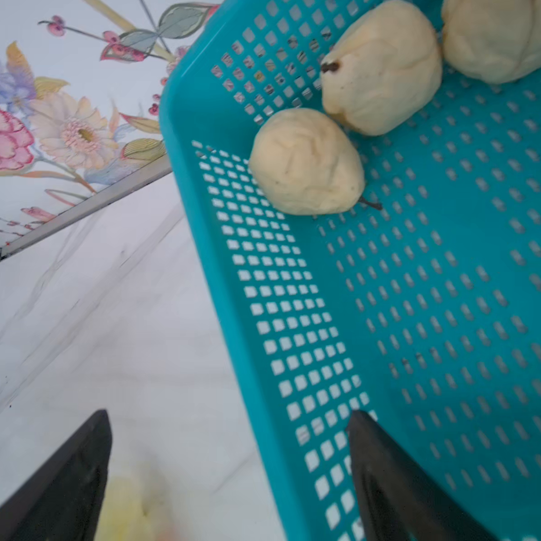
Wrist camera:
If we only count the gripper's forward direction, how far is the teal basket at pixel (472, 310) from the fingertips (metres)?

0.089 m

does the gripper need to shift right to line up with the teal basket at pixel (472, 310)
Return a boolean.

true

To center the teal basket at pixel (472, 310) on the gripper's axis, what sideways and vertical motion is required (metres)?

right: 0.146 m, down: 0.021 m

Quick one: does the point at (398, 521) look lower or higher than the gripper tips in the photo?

lower

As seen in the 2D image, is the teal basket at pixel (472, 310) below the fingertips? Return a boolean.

false

